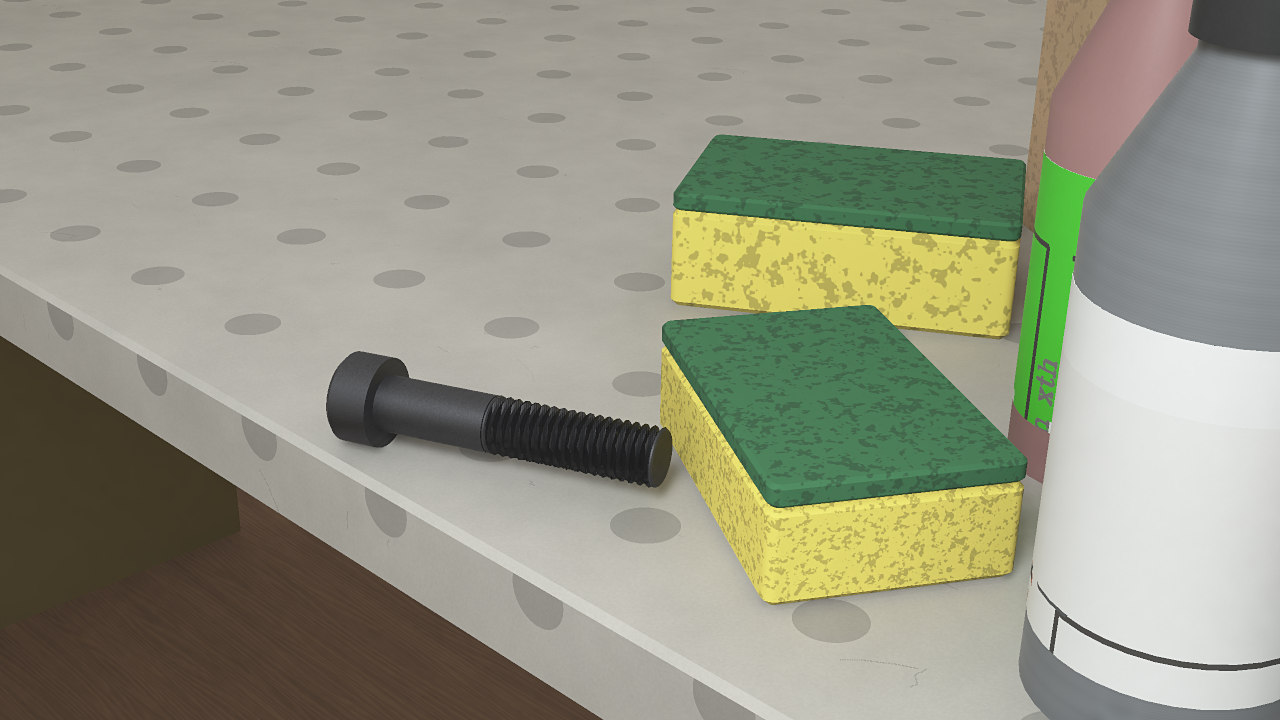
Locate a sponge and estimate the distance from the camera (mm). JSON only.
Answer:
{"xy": [837, 454], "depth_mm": 359}

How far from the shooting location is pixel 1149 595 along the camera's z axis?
29.6cm

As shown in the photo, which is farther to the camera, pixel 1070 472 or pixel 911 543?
pixel 911 543

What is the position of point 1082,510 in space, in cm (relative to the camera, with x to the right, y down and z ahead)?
(8.5, 2.9, 30.2)

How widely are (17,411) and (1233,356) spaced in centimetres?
185.4

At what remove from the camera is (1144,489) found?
0.289 m

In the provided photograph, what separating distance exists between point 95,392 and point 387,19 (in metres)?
0.456

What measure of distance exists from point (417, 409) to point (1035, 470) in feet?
0.540

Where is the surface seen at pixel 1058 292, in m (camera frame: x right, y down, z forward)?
(0.106, -0.017, 0.395)

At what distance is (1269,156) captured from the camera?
266 mm

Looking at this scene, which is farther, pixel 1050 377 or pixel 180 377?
pixel 180 377

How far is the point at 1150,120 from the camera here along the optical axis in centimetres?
28.5

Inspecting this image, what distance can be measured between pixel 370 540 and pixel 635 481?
7.5 cm

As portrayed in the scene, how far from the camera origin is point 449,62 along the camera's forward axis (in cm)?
82.7

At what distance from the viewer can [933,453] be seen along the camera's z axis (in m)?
0.360

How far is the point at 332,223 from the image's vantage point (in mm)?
593

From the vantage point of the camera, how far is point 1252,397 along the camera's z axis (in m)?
0.275

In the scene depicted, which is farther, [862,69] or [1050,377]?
[862,69]
